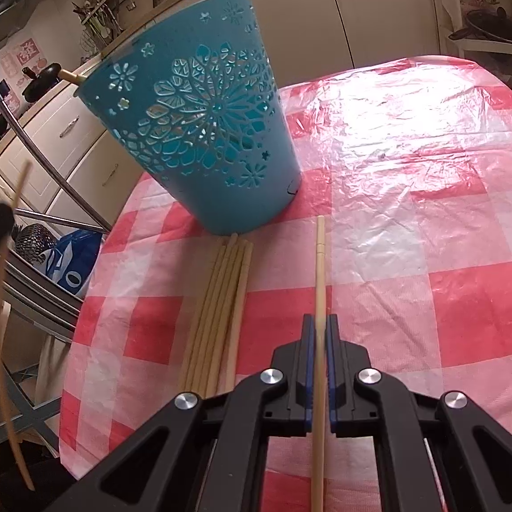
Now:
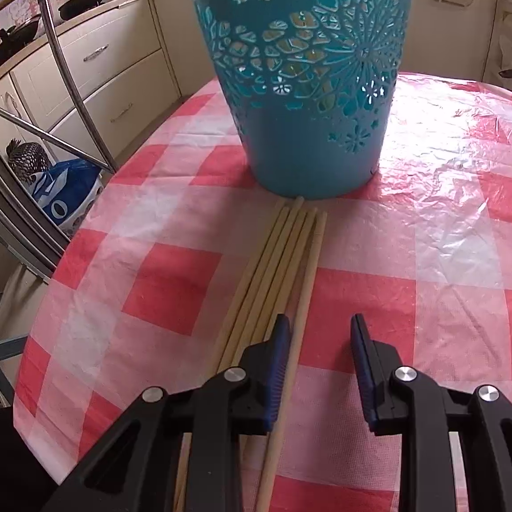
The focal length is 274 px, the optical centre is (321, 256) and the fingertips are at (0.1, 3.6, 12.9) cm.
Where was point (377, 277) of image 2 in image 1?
[296, 290]
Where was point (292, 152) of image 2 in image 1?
[208, 203]
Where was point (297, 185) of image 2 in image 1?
[228, 225]
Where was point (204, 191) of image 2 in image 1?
[166, 246]
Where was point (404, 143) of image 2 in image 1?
[326, 151]
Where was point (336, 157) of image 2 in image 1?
[243, 195]
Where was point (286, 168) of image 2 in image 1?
[211, 215]
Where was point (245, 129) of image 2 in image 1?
[172, 194]
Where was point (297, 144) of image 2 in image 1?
[207, 196]
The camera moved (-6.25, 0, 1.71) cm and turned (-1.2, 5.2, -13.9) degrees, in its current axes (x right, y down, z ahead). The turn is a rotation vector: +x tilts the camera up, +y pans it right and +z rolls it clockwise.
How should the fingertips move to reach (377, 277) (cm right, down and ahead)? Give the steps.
Match in image 1: (296, 290)
Lens distortion: small
Corrected for the turn = (296, 290) rotated by (1.2, -5.2, 13.9) degrees = (264, 275)
Disparity in x = 264 − 377 = -113 px
Pixels from centre = 264 − 321 = -57 px
Depth = (focal length × move right − pixels from centre × move ahead) / disparity = (274 × (-6.25) − (-57) × 1.71) / (-113) = (-1712.5 − (-97.47)) / (-113) = -1615.03 / (-113) = 14.3 cm
Right of the camera = (x − centre x) × depth / focal length = (377 − 321) × 14.3 / 274 = 2.9 cm
Down from the camera = (y − centre y) × depth / focal length = (277 − 256) × 14.3 / 274 = 1.1 cm
Offset = (right, down, depth) − fingertips = (2.9, 1.1, 14.3) − (0.1, 3.6, 12.9) = (2.8, -2.5, 1.4) cm
Between the fingers? no
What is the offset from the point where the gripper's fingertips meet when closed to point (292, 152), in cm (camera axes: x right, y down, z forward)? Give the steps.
Match in image 1: (208, 203)
Lens distortion: too large to triangulate
Depth by eye ≈ 14.3 cm
Right of the camera ≈ -1.6 cm
Down from the camera ≈ -5.8 cm
Offset = (right, down, depth) − fingertips = (-1.6, -5.8, 14.3) − (0.1, 3.6, 12.9) = (-1.7, -9.4, 1.4) cm
Between the fingers? no
